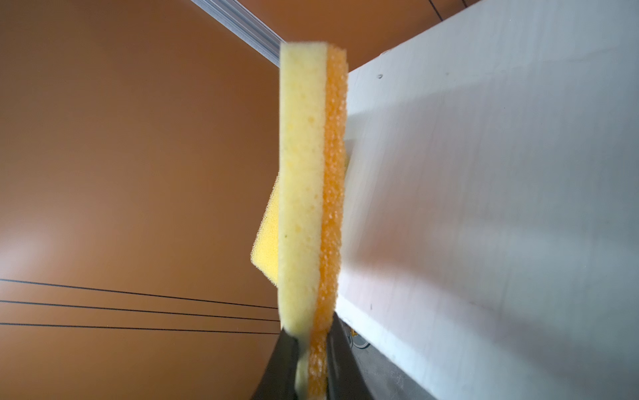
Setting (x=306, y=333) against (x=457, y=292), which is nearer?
(x=306, y=333)

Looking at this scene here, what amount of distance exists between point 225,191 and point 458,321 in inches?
21.70

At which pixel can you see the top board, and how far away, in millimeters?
(484,173), 104 millimeters

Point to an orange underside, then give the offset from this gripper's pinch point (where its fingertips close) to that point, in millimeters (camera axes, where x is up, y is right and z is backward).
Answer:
[333,173], offset (56, 8, 25)

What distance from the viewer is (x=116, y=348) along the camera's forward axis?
48.9 centimetres

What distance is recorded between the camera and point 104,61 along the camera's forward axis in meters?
0.424

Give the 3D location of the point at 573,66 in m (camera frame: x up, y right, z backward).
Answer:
(0.048, 0.106, -0.091)

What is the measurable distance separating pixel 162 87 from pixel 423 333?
23.23 inches

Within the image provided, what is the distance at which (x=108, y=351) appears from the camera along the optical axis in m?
0.481

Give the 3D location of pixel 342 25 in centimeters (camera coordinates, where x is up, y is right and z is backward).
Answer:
(32.3, 6.4, -46.1)

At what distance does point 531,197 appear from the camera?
0.088 meters

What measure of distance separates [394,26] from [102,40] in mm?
549

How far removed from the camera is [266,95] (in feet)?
1.938

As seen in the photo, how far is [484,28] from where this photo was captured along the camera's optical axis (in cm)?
12.8

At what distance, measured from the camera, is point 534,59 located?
10.3 cm

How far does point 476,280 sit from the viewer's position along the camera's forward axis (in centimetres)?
9.4

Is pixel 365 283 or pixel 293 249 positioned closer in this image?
pixel 293 249

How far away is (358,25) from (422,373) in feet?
1.713

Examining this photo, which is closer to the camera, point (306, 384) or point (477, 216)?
point (306, 384)
